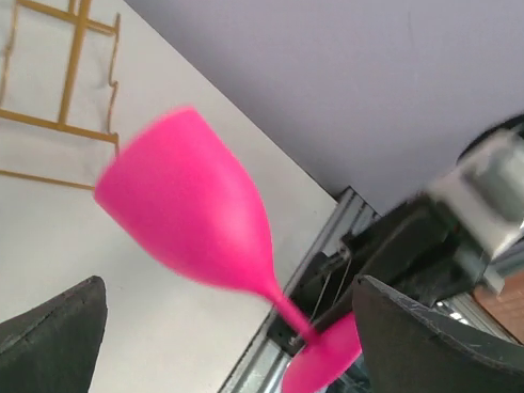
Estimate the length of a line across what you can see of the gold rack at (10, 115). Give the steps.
Real span ≈ 16.5 cm
Edges: (4, 69), (117, 88)
Span in the image = √((117 - 4)² + (88 - 69)²) = 115 px
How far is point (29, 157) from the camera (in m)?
0.547
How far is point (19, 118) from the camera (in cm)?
51.8
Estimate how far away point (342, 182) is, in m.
0.872
